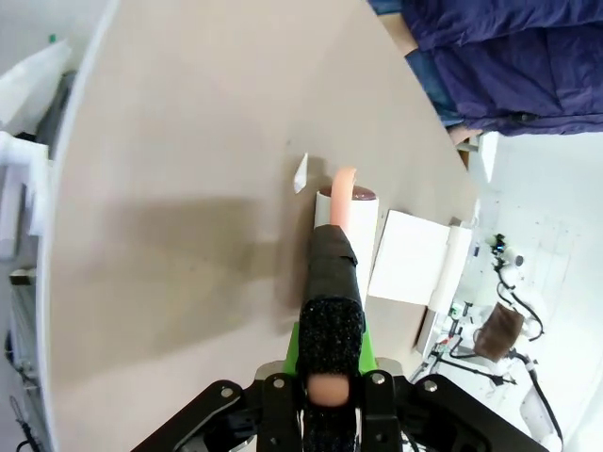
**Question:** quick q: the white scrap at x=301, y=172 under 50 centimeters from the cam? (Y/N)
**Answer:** Y.

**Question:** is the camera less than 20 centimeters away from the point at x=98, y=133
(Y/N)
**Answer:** Y.

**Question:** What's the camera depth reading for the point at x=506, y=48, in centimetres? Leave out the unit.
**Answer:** 45.9

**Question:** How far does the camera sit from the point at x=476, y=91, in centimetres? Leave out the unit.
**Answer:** 55.4

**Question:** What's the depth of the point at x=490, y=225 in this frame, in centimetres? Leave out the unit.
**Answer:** 345.1

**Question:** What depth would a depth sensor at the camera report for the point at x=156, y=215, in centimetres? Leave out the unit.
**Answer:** 14.7

